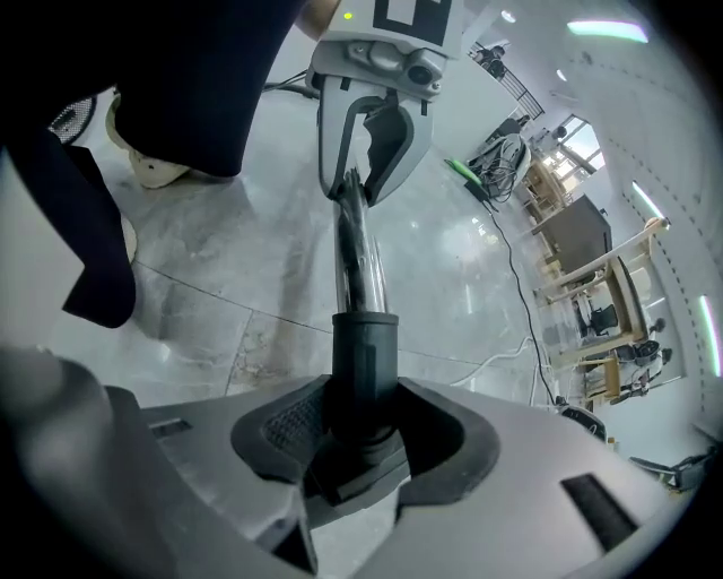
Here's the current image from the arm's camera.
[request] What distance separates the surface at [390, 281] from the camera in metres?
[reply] Approx. 0.246 m
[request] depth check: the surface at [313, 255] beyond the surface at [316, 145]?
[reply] No
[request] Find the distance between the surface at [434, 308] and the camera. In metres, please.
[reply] Approx. 0.263 m
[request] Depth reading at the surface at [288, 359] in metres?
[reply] Approx. 0.157 m
